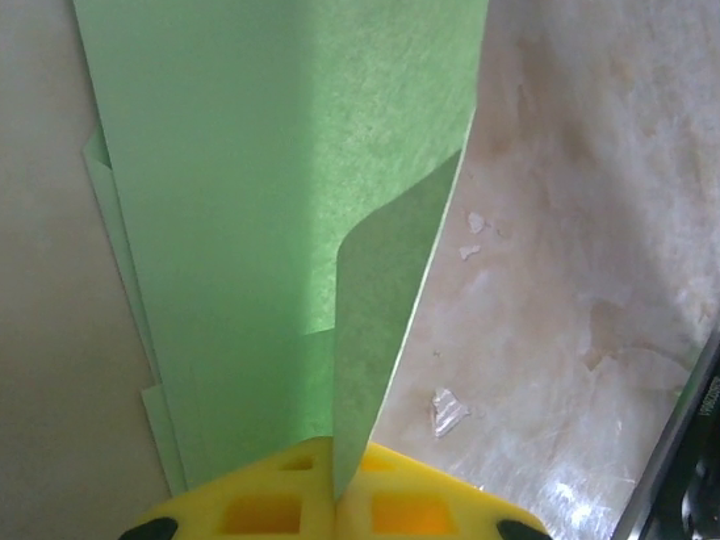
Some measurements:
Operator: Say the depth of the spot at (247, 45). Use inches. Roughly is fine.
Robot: 4 inches
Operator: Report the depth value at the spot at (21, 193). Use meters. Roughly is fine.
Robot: 0.08 meters
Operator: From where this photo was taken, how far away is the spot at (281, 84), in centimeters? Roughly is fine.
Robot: 11 centimeters
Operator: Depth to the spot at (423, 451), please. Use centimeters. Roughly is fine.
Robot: 14 centimeters
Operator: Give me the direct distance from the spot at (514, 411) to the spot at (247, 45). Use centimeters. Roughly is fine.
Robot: 13 centimeters
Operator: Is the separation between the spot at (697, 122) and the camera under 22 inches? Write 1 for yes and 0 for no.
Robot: 1
